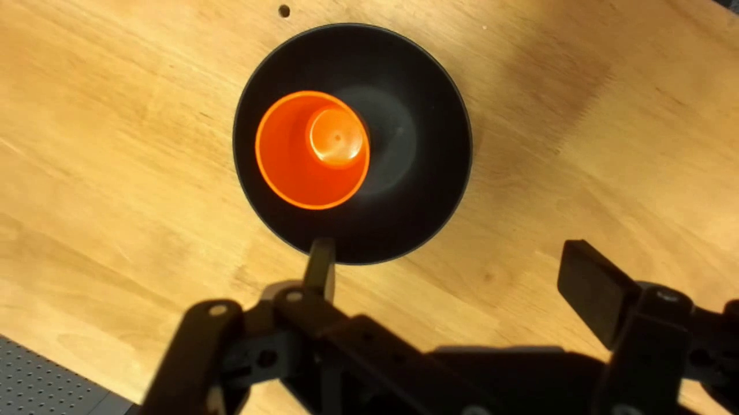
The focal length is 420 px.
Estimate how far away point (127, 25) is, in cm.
35.8
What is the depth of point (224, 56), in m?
0.355
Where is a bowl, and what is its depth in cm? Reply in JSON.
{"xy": [429, 144], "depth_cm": 34.1}
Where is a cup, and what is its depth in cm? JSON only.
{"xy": [289, 159], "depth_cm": 33.1}
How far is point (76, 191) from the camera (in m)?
0.410
